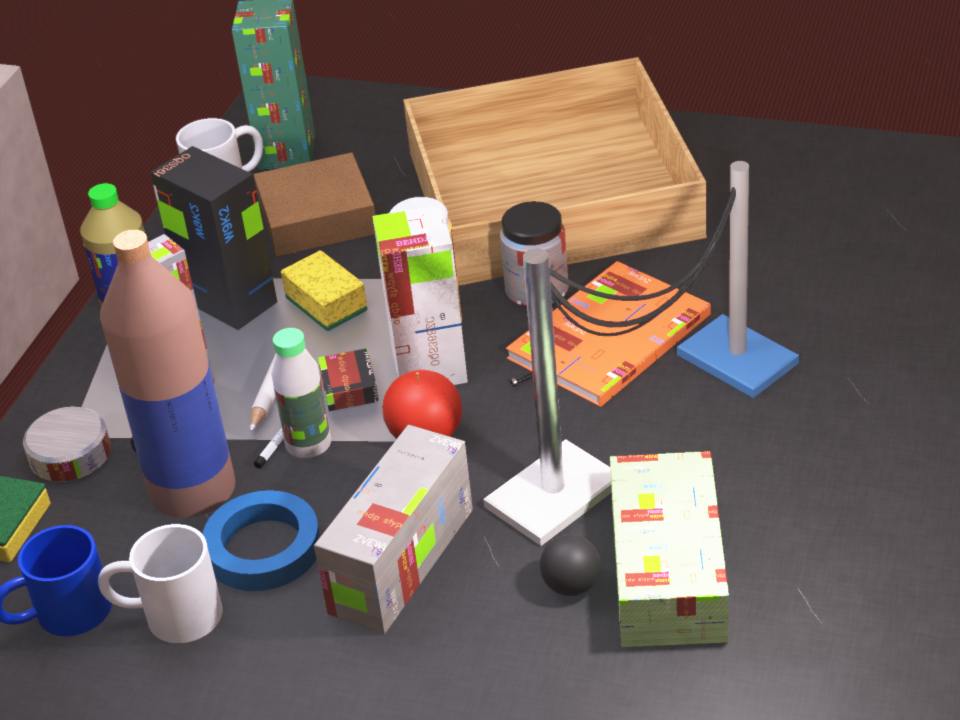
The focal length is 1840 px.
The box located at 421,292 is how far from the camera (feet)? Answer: 6.1 feet from the camera.
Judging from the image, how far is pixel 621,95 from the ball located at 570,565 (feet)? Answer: My estimate is 2.7 feet.
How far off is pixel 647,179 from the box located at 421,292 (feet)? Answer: roughly 1.5 feet
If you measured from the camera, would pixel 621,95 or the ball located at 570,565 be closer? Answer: Should be the ball located at 570,565.
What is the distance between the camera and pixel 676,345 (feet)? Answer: 6.5 feet.
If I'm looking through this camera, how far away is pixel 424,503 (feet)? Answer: Pixel 424,503 sits about 5.6 feet away.
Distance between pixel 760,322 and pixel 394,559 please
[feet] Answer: Roughly 1.8 feet.
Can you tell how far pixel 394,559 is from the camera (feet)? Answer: Estimated at 5.5 feet.
